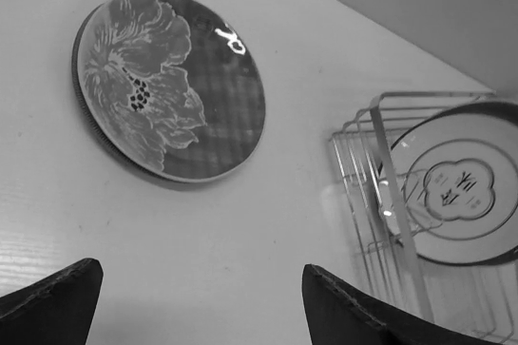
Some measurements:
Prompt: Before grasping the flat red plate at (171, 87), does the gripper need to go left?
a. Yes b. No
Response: a

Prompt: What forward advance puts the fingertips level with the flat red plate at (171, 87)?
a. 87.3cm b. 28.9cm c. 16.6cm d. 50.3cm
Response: b

